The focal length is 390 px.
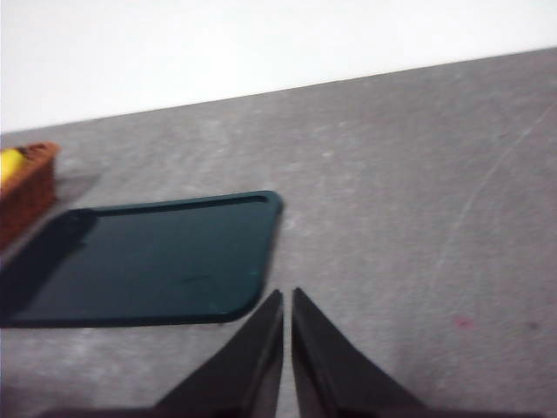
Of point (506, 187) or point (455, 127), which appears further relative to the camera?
point (455, 127)

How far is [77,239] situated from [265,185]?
0.665 ft

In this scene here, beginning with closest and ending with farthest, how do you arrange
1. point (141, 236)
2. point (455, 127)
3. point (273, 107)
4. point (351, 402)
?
point (351, 402), point (141, 236), point (455, 127), point (273, 107)

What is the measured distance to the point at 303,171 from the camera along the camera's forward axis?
0.44 meters

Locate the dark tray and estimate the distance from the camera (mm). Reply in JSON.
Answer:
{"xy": [140, 262], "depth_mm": 352}

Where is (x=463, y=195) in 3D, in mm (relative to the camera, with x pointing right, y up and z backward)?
(155, 11, -343)

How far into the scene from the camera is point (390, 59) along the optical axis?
2.133 ft

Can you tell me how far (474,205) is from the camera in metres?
0.33

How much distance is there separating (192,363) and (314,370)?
197mm

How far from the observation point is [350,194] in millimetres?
380

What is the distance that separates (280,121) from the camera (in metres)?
0.58

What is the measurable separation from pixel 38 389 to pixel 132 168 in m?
0.33

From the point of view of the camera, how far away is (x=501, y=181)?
34.7 centimetres

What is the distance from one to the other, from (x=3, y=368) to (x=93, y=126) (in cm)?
55.7

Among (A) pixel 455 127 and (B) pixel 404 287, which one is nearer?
(B) pixel 404 287

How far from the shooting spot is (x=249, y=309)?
280mm

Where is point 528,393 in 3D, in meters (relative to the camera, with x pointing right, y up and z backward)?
(0.122, -0.093, -0.197)

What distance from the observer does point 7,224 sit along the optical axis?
425 mm
